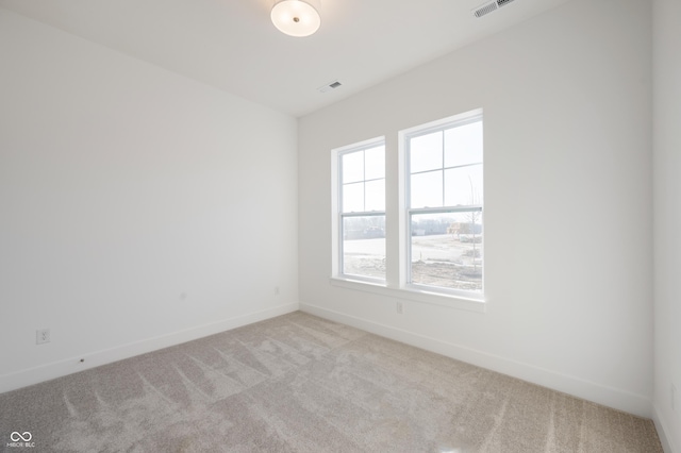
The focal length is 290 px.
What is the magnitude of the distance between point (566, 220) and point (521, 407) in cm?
142

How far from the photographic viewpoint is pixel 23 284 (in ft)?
7.68

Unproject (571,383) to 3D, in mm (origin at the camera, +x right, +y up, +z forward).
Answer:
(1751, -1187, 2172)

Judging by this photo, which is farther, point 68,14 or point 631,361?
point 68,14

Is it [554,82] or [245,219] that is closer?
[554,82]

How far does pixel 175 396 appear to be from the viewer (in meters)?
2.19

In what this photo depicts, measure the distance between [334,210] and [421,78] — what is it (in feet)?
6.30

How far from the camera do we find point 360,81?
11.0 feet

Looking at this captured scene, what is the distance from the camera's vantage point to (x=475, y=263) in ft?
9.14

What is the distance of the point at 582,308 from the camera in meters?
2.15

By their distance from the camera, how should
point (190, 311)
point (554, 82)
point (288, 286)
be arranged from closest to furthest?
point (554, 82), point (190, 311), point (288, 286)

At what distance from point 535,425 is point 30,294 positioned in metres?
3.92

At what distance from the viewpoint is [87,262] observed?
264 centimetres

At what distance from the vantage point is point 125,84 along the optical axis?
9.36 ft

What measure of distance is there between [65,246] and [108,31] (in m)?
1.93

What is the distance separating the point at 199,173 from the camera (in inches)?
134

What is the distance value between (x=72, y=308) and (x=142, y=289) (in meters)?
0.53

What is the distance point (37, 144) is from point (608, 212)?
4.50 meters

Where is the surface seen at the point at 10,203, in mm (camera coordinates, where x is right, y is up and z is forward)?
(-2635, 182, 2289)

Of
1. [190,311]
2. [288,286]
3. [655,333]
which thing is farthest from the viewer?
[288,286]

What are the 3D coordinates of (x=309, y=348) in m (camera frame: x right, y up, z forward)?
(-0.33, -1.29, 3.05)

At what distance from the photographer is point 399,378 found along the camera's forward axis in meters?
2.44
